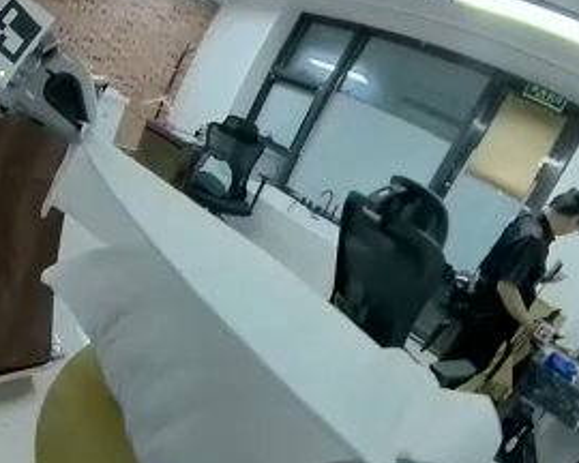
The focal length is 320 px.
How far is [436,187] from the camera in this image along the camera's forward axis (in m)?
2.730

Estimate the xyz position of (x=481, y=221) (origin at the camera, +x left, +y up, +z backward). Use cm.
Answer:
(-160.5, 14.1, -246.6)

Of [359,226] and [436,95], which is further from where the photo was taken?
[436,95]

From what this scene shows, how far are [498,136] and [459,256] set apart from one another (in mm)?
1125

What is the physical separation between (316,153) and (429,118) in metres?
1.258

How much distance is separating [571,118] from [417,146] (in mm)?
1395

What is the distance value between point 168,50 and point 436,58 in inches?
135.54

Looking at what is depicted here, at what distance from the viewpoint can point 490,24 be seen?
217.7 centimetres

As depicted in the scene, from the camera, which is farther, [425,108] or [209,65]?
[209,65]

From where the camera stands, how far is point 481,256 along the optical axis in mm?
2434

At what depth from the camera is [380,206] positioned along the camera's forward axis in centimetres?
87.5

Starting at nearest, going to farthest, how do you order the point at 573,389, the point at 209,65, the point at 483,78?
the point at 573,389, the point at 483,78, the point at 209,65

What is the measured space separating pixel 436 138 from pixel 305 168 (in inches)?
57.03

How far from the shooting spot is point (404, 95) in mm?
3046

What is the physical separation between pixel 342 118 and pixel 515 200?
1957 millimetres

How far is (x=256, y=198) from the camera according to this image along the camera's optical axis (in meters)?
2.772

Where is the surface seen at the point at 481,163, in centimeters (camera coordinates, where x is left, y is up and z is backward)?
(-160.2, 65.6, -250.8)

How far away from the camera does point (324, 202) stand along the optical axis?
11.319 feet

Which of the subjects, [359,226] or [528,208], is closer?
[359,226]

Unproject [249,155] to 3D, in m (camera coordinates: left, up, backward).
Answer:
(0.347, 0.652, -2.932)

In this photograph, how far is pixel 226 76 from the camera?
13.547 ft

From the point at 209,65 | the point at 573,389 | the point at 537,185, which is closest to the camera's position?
the point at 573,389

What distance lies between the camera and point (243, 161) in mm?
2917
